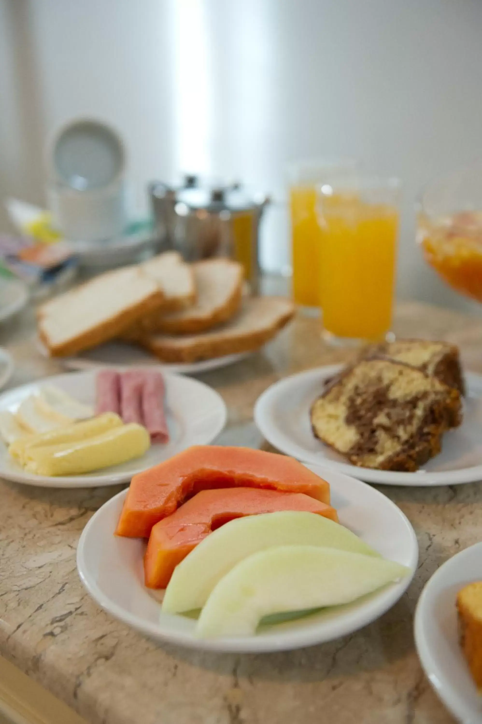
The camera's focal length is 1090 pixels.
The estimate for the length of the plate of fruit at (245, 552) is 17.4 centimeters.
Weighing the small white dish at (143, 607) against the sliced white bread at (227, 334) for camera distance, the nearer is the small white dish.
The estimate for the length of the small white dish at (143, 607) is 17.0 centimeters.
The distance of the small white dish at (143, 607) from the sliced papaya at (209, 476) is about 10.1 centimeters.
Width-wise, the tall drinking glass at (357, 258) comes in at 6.4 centimeters.
